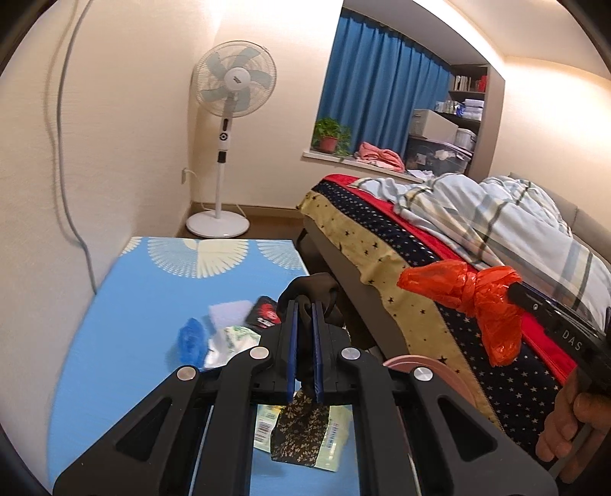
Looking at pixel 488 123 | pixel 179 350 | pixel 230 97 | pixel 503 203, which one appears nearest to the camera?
pixel 179 350

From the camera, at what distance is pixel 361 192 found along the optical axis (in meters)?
0.886

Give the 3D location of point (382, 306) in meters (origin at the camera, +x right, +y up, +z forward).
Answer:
(0.221, -0.167, 0.646)

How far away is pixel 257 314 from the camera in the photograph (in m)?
0.385

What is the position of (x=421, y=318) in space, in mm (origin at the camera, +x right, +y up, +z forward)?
(274, -164, 493)

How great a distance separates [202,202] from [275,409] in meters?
1.512

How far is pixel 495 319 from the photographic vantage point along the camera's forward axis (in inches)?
6.34

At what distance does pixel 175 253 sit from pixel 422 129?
251.2 cm

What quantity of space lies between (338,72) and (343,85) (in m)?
0.153

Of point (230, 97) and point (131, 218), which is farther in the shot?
point (230, 97)

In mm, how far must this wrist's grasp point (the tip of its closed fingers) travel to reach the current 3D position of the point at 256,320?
269

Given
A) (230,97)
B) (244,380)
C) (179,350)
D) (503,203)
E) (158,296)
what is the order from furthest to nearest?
(230,97), (503,203), (158,296), (179,350), (244,380)

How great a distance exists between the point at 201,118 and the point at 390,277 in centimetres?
140.5

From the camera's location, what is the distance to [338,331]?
0.307 feet

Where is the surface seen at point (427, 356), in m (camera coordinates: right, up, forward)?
(0.281, -0.248, 0.451)

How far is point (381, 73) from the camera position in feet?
6.097

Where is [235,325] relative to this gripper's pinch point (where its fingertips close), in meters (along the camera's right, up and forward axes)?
(-0.111, -0.086, 0.217)

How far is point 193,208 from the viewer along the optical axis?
4.765 feet

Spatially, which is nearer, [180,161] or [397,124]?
[180,161]

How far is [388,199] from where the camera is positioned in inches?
32.39

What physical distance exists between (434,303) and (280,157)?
4.485 feet

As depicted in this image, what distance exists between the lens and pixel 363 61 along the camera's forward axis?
1.780 meters

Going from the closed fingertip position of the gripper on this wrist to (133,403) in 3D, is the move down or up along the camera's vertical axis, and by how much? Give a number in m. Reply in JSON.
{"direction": "down", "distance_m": 0.167}

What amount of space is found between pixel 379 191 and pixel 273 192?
0.920m

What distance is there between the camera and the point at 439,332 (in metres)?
0.438

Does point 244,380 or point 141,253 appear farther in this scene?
point 141,253

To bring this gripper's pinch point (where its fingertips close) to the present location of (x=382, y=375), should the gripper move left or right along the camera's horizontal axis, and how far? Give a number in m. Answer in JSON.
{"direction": "right", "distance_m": 0.024}
